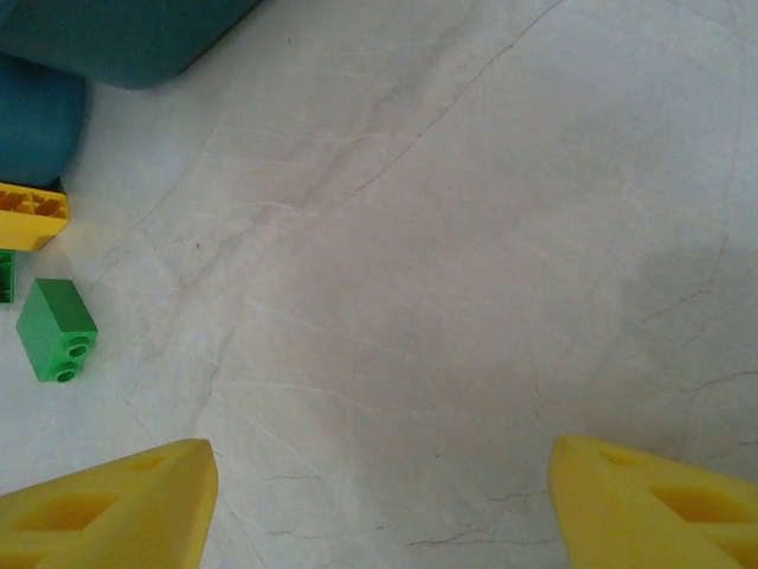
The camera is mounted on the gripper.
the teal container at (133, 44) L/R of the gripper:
left
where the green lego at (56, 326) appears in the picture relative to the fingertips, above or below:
above
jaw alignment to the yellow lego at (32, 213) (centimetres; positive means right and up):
(-16, +1)
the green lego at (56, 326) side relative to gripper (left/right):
left
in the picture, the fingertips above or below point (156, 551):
above
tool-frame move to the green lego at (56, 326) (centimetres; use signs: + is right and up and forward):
(-14, -3, +11)
